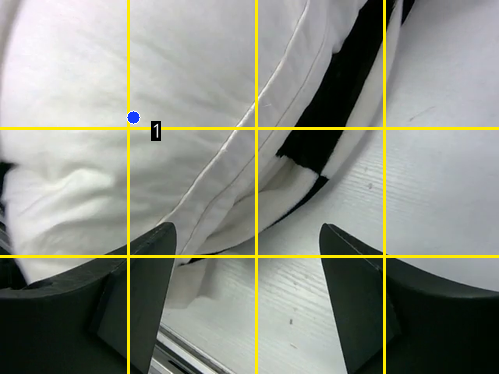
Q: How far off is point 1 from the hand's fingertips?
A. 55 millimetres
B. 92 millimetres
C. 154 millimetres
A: B
